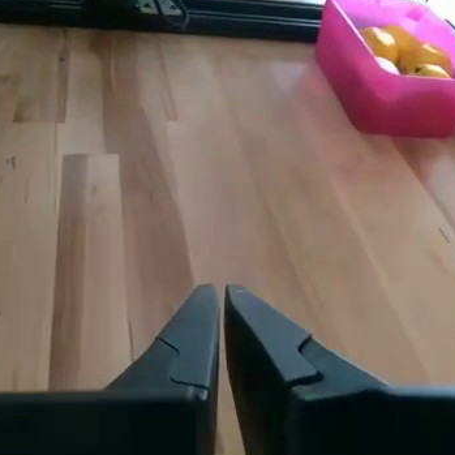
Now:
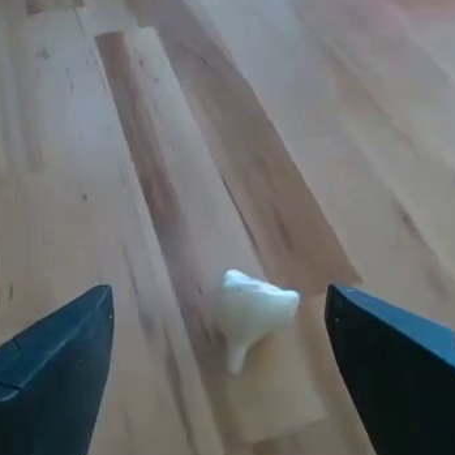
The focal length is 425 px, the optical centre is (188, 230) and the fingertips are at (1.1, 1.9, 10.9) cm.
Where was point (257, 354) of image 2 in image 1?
out of view
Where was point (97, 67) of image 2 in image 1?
[55, 185]
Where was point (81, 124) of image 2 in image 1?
[21, 239]
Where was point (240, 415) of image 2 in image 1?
out of view
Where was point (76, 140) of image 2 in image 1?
[11, 253]
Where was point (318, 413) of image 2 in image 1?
out of view
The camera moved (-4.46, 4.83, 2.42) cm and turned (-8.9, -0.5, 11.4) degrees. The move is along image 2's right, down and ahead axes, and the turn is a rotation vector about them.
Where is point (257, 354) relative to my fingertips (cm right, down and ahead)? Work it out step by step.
In image 1: out of view, so can't triangulate
Depth by eye: about 18.4 cm
Right of the camera = (x - centre x) * depth / focal length = (257 - 188) * 18.4 / 425 = 3.0 cm
Down from the camera = (y - centre y) * depth / focal length = (354 - 230) * 18.4 / 425 = 5.4 cm
From the fingertips = (right, down, depth) - fingertips = (3.0, 5.4, 18.4) - (1.1, 1.9, 10.9) = (1.9, 3.5, 7.5) cm
Would the fingertips close on that exact spot? no
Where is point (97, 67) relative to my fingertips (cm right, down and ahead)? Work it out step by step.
In image 1: (55, 185)
Lens distortion: small
With the camera's turn undone = (55, 185) rotated by (8.9, 0.5, -11.4) degrees = (43, 145)
Shift in y = 145 - 67 = 78 px
Pixels from centre = 145 - 230 = -85 px
Depth = (focal length * move down - pixels from centre * move ahead) / shift = (425 * 4.83 - (-85) * 2.42) / 78 = (2052.75 - (-205.7)) / 78 = 2258.45 / 78 = 29.0 cm
Right of the camera = (x - centre x) * depth / focal length = (97 - 188) * 29.0 / 425 = -6.2 cm
Down from the camera = (y - centre y) * depth / focal length = (67 - 230) * 29.0 / 425 = -11.1 cm
From the fingertips = (right, down, depth) - fingertips = (-6.2, -11.1, 29.0) - (1.1, 1.9, 10.9) = (-7.3, -13.0, 18.1) cm
Would the fingertips close on that exact spot? no
